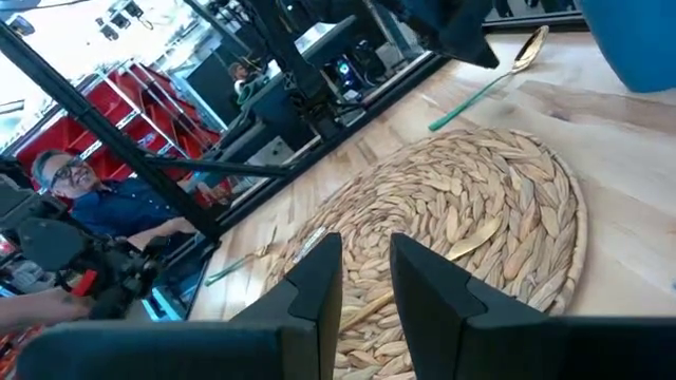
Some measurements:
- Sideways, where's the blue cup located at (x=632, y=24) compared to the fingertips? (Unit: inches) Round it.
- right 9 in
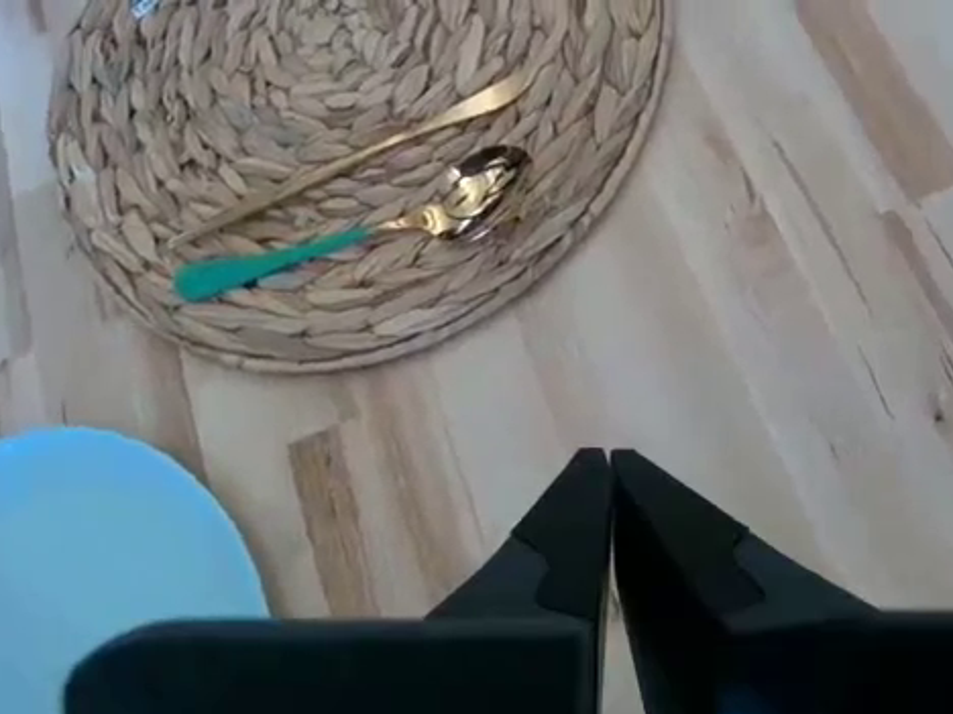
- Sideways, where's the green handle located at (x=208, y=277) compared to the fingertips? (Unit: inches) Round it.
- left 8 in
